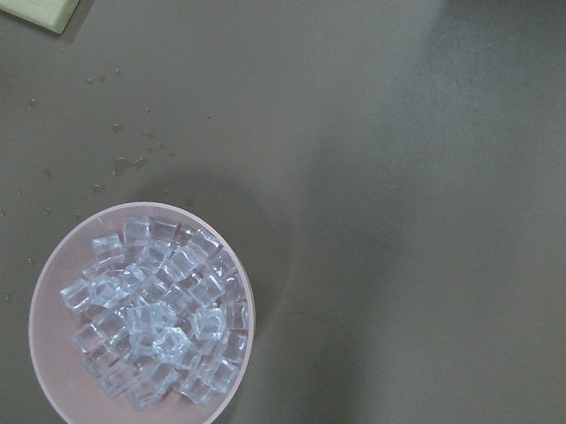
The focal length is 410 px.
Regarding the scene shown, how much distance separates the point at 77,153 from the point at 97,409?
280 mm

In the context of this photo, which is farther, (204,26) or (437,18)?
(204,26)

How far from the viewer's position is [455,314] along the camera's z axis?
1.241 ft

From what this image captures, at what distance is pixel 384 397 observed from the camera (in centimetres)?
38.0

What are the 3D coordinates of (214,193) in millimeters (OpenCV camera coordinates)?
(-75, -19, 439)

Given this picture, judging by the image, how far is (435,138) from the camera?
404mm

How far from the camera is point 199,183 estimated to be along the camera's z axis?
444mm

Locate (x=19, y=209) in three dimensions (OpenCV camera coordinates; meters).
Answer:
(-0.311, -0.001, 0.481)

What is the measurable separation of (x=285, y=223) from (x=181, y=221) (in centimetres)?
10.8

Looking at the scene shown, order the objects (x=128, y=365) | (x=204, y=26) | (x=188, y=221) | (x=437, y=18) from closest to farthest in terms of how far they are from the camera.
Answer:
(x=188, y=221), (x=128, y=365), (x=437, y=18), (x=204, y=26)

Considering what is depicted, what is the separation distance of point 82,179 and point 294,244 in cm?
25.8

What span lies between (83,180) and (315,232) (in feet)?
0.901

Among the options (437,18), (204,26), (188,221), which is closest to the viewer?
(188,221)

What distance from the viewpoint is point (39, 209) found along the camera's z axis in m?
0.476

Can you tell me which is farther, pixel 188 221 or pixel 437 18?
pixel 437 18

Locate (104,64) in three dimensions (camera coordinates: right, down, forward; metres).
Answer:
(-0.214, -0.174, 0.487)

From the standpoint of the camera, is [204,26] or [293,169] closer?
[293,169]

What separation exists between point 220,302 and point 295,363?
10.2 cm

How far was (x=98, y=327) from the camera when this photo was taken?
38.1 cm

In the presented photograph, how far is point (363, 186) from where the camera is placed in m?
0.410

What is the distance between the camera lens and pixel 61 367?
1.192ft

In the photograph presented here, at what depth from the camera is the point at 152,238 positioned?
0.378 meters

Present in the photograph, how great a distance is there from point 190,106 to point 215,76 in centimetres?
4.4
